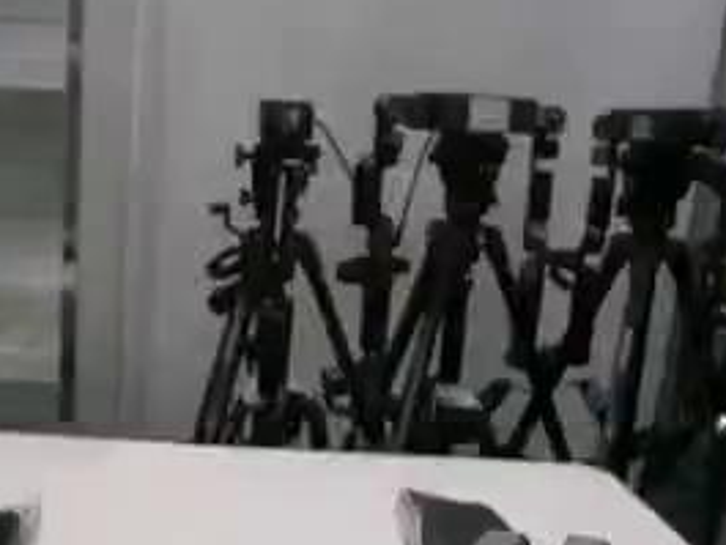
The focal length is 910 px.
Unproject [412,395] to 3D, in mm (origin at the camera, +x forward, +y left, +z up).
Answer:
(1274, -63, -171)

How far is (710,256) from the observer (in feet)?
4.123

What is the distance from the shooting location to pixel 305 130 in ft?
3.770

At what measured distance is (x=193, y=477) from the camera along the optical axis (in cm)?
60.3

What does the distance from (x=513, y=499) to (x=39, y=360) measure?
2.148 feet

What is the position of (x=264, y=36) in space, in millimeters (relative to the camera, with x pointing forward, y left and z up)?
(1648, 182, 420)

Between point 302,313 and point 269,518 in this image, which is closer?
point 269,518

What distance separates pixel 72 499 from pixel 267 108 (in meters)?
0.717

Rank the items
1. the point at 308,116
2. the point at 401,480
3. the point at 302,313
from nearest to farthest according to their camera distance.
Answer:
1. the point at 401,480
2. the point at 308,116
3. the point at 302,313

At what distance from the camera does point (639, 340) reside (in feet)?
4.369

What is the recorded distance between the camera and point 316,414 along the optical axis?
1223mm

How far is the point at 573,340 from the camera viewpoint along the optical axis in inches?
58.69

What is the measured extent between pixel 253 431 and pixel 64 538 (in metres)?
0.696

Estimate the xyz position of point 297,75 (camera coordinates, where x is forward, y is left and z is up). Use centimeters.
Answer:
(166.9, 12.5, 35.4)

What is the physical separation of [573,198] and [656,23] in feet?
1.140

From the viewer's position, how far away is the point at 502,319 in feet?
4.795

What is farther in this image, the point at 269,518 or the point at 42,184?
the point at 42,184

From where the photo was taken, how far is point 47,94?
4.631 ft

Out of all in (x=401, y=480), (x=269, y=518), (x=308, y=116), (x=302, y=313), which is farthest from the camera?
(x=302, y=313)

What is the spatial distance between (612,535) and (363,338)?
0.716 m

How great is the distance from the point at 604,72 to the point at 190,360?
0.918 m

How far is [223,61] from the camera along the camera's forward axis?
5.373ft

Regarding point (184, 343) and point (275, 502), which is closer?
point (275, 502)
